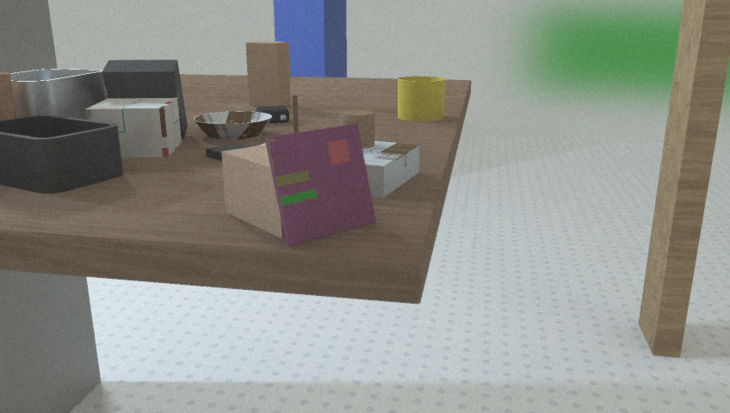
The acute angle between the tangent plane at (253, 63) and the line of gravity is 0 deg.
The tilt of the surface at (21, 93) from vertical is 0 deg.
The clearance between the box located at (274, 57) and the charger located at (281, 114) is 89 millimeters.
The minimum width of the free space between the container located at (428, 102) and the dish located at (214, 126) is 184 millimeters.
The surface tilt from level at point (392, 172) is 90 deg.
